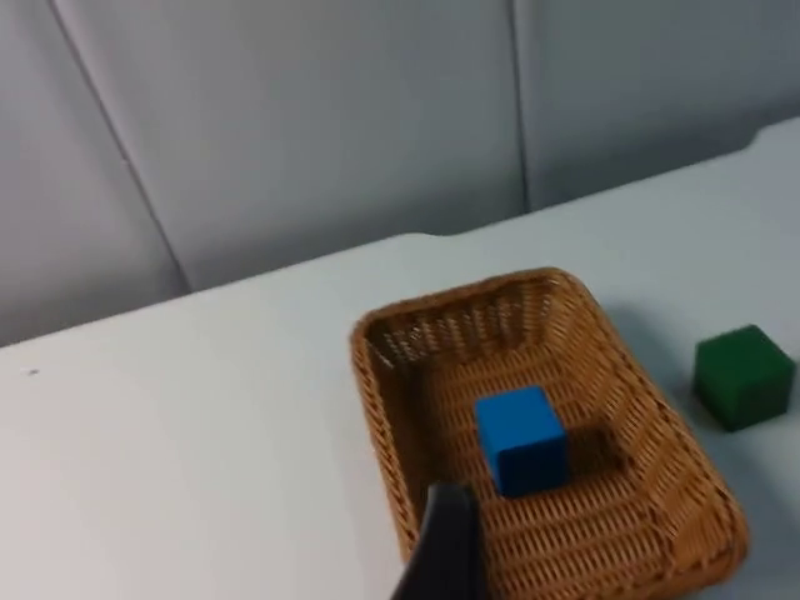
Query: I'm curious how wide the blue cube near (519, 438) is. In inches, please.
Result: Around 2.5 inches, I'd say.
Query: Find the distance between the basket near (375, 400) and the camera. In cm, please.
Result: About 56.2 centimeters from the camera.
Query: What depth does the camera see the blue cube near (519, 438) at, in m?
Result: The blue cube near (519, 438) sits about 0.515 meters away.
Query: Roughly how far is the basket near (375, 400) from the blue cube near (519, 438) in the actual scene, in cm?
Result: That's roughly 11.1 centimeters.
